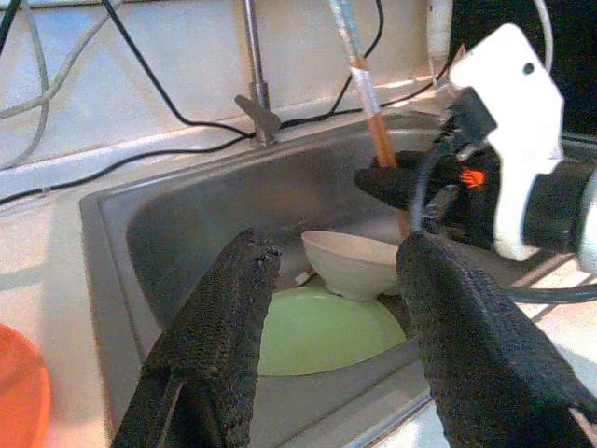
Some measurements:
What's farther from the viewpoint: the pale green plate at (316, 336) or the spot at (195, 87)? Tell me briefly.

The farther one is the spot at (195, 87).

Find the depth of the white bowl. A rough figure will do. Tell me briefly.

The camera is 0.46 m from the white bowl.

